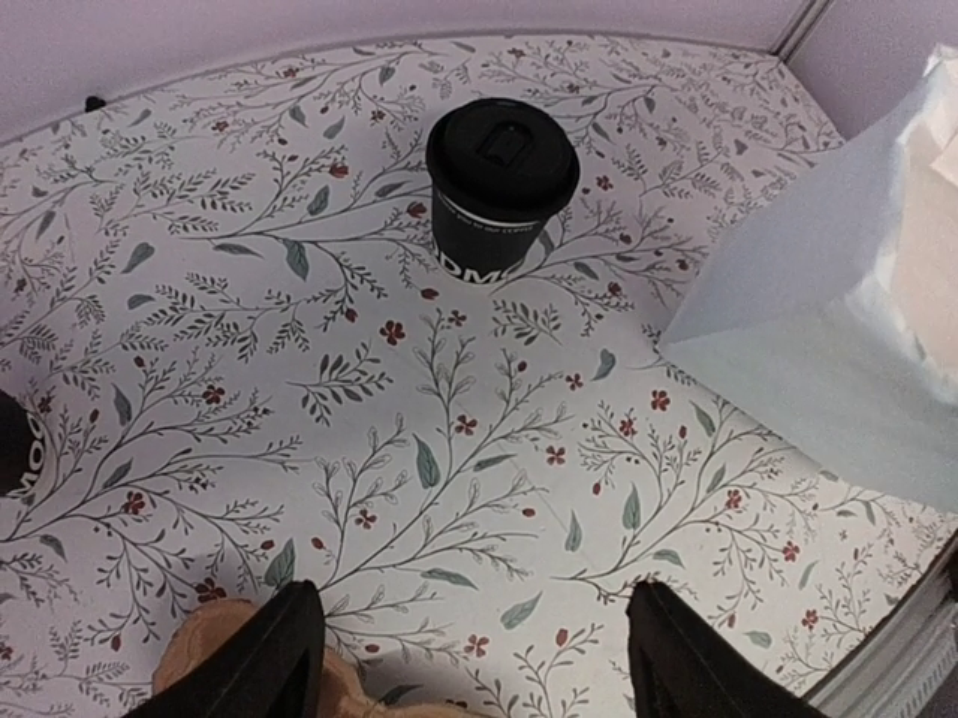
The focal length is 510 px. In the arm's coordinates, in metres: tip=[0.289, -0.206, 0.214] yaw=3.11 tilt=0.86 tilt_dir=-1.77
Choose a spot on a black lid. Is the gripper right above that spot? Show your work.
Black lid: pixel (500, 157)
Spot straight below the gripper: (410, 573)
Gap right in the picture ≈ 0.030 m
Gap up in the picture ≈ 0.211 m
Picture right, in the arm's axes = (cos(yaw), sin(yaw)) = (cos(3.11), sin(3.11)) = (-1.000, 0.032)
Picture up, in the arm's axes = (-sin(yaw), cos(yaw)) = (-0.032, -1.000)
Move = gap right × picture right + gap up × picture up = 0.030 × (-1.000, 0.032) + 0.211 × (-0.032, -1.000) = (-0.037, -0.210) m
Target = tip + move = (0.289, -0.206) + (-0.037, -0.210) = (0.252, -0.416) m
Distance to move = √((-0.037)² + (-0.210)²) = 0.213 m
Lined up (within 0.02 m)? 0.213 ≥ 0.02, so no
